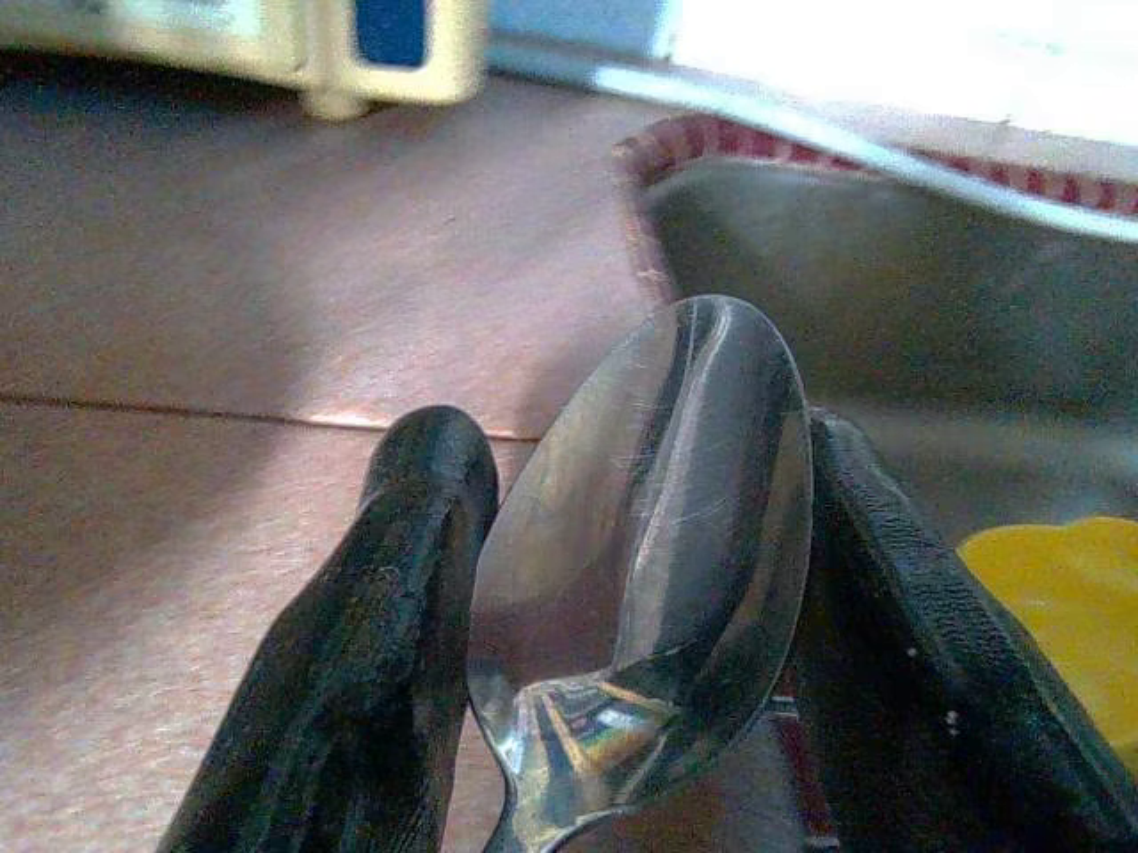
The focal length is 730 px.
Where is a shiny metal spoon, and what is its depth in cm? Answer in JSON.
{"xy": [642, 564], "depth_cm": 8.5}
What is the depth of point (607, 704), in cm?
8.0
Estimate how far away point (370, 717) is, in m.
0.06
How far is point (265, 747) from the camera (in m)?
0.06
